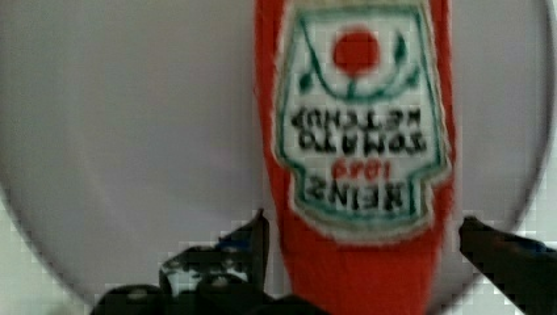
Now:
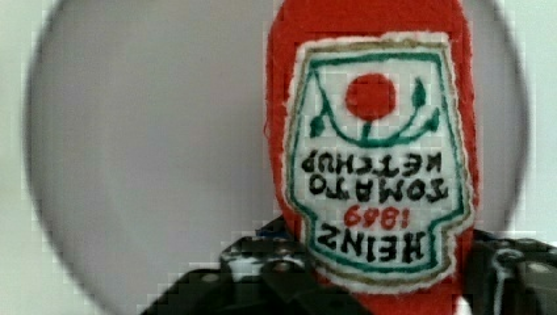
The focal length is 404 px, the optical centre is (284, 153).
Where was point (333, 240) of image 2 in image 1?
moved
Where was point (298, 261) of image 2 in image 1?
on the gripper
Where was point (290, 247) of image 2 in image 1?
on the gripper
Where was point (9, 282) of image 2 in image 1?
out of view
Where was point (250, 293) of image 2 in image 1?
on the gripper
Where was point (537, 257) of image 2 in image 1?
on the gripper
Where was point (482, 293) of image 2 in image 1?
on the gripper
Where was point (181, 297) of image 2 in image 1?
on the gripper
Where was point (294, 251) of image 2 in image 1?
on the gripper
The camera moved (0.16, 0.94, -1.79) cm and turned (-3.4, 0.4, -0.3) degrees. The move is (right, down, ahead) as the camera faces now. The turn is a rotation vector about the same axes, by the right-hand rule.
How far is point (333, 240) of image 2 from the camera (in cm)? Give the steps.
Same point in image 1: it moved, so can't triangulate
Estimated depth ~ 12.6 cm
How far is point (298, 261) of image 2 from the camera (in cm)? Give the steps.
Same point in image 1: it moves with the camera, so can't triangulate
Estimated depth ~ 11.3 cm
